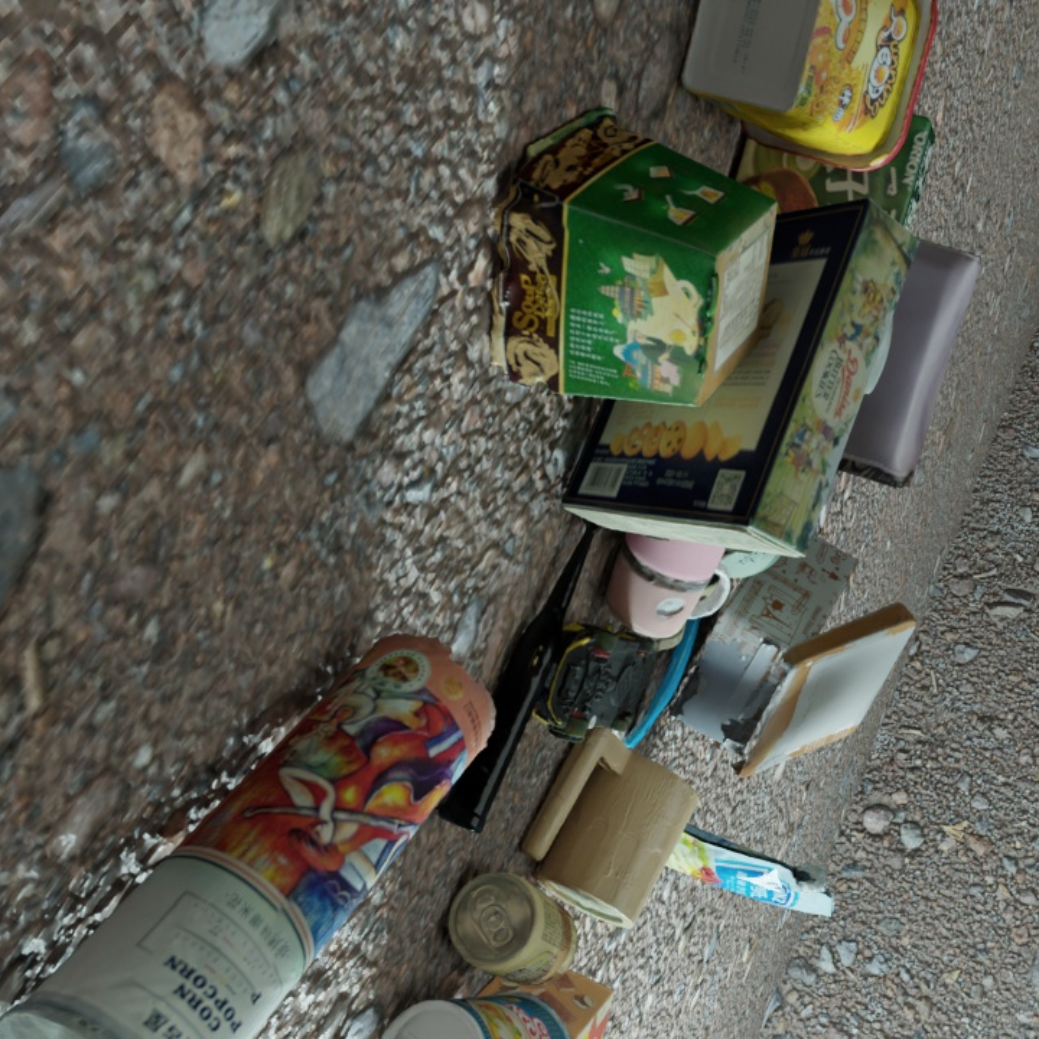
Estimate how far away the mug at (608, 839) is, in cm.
94.3
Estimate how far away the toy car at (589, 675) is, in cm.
85.9
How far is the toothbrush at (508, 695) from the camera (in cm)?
77.0
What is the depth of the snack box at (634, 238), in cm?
63.5
